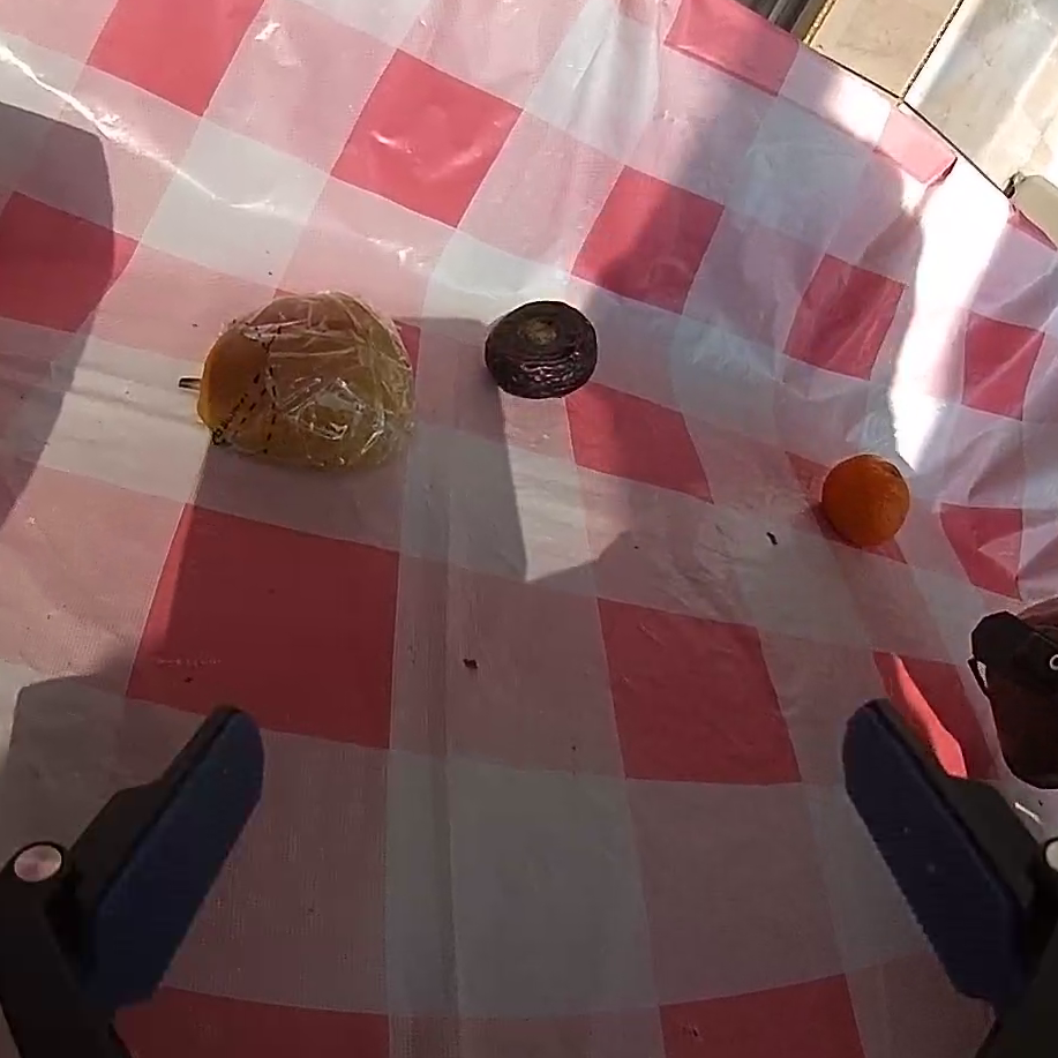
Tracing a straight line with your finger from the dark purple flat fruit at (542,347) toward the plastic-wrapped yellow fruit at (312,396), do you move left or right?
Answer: left
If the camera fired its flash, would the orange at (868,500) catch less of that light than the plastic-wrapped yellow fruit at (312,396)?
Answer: yes
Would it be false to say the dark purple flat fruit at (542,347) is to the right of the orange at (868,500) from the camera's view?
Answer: yes
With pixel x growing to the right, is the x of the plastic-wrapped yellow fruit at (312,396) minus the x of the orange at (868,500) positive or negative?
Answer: negative
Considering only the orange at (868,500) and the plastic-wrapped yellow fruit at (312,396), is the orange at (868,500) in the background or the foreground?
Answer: the background
